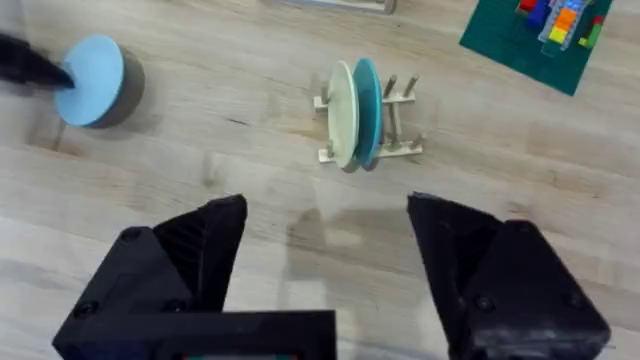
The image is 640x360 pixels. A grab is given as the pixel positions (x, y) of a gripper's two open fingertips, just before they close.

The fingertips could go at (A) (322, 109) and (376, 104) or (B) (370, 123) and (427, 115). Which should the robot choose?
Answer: A

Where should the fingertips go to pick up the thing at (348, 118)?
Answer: [[321, 112], [377, 102]]

